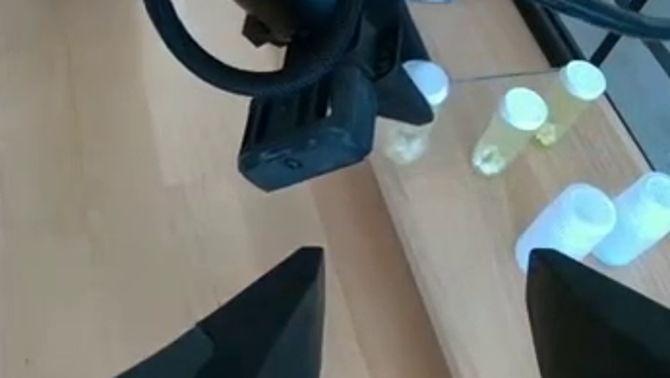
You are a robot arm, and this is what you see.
Turned a quarter turn counterclockwise, would the white ribbed cap at (428, 74) sit above the small white cylindrical bottle at (651, 206) in the picture? Format: JSON
=> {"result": "no"}
If rows were numbered upward starting from the bottom edge, which of the small white cylindrical bottle at (651, 206) or the white ribbed cap at (428, 74) would be in a lower-numbered row? Format: JSON
=> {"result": "the small white cylindrical bottle"}
Hauling the small white cylindrical bottle at (651, 206) over to the white ribbed cap at (428, 74), which side of the small white cylindrical bottle at (651, 206) is the trailing side, right or left? Format: JSON
=> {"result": "right"}
